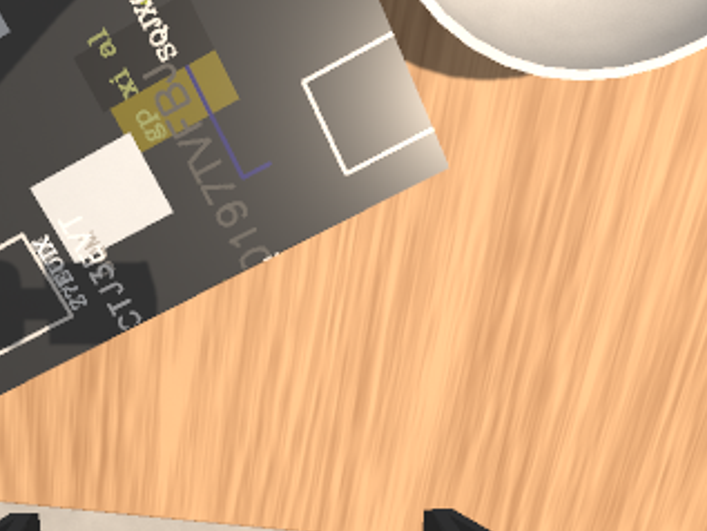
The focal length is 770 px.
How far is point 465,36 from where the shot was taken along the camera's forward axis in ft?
0.825

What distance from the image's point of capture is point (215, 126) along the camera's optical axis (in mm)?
262

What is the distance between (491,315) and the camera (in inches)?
12.73

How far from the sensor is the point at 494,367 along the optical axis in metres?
0.329

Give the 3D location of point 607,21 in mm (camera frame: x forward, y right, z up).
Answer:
(284, 82, 79)

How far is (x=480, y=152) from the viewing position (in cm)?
30.7

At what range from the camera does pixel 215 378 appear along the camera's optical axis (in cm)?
31.3

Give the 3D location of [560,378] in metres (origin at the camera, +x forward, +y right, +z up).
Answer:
(0.334, 0.084, -0.047)

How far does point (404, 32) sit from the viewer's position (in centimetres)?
29.3

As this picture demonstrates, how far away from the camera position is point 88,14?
0.248 m
